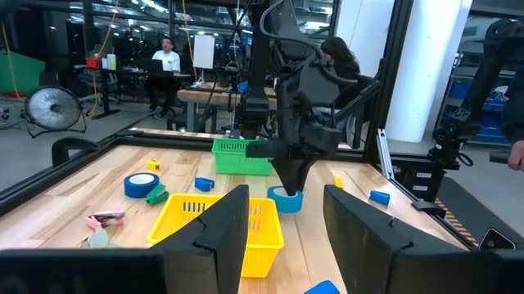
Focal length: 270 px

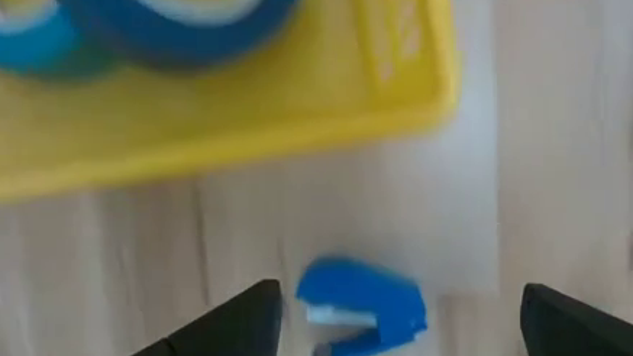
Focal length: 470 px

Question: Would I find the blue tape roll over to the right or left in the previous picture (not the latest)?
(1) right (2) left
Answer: 2

